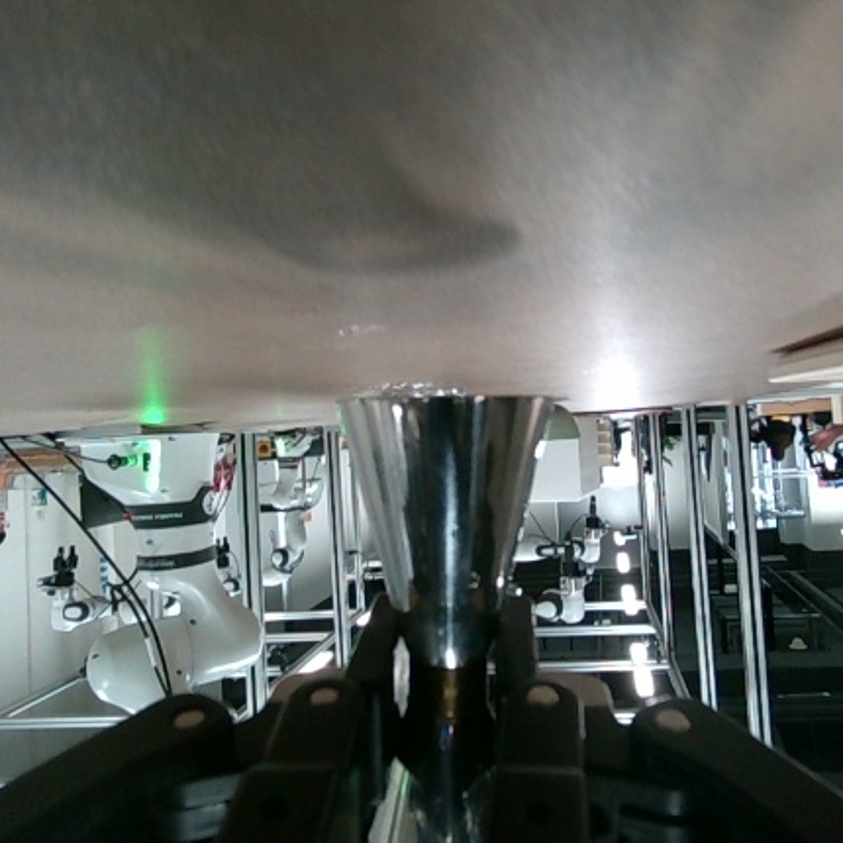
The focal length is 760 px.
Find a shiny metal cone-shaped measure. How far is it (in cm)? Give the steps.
Position in the image: (442, 461)
Opposite edges: (446, 395), (446, 667)
Size in the image = 667 - 395 = 272 px
True size ~ 4.8 cm
Depth = focal length * true size / size in the image = 760 * 4.8 / 272 = 13.4 cm
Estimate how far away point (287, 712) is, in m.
0.11
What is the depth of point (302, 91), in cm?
6.9
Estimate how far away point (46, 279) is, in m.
0.14
